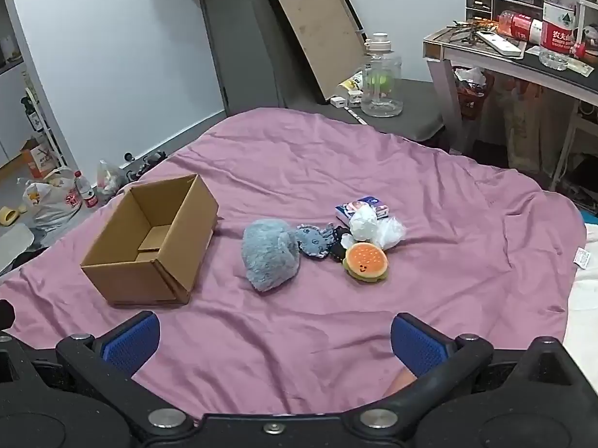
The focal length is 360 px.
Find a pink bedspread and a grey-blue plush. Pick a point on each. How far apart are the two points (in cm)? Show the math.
Pink bedspread: pixel (482, 263), depth ≈ 46.2 cm
Grey-blue plush: pixel (270, 247), depth ≈ 45.9 cm
Offset across the image ≈ 30.8 cm
Depth offset = 46.2 − 45.9 = 0.3 cm
Distance = √(offset across the image² + depth offset²) = √(30.8² + 0.3²) = 30.8 cm
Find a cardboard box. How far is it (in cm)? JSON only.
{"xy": [152, 237], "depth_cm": 63.9}
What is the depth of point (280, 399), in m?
0.376
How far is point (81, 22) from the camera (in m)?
1.221
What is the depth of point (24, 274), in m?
0.609
